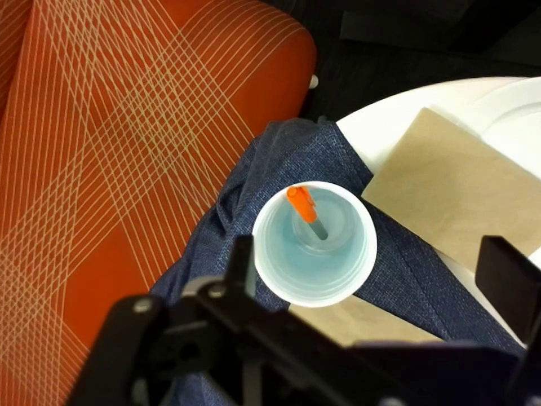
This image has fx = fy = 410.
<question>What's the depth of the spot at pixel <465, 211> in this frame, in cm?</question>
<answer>39.0 centimetres, roughly.</answer>
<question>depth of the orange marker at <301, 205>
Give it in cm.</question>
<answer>Its depth is about 32.3 centimetres.</answer>
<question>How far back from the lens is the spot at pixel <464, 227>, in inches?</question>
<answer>The spot at pixel <464, 227> sits about 15.4 inches away.</answer>
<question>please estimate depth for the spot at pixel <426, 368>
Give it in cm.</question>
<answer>About 8.7 centimetres.</answer>
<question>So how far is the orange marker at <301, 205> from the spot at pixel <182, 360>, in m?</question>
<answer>Close to 0.218 metres.</answer>
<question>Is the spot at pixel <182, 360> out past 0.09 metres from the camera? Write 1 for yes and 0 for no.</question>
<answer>1</answer>
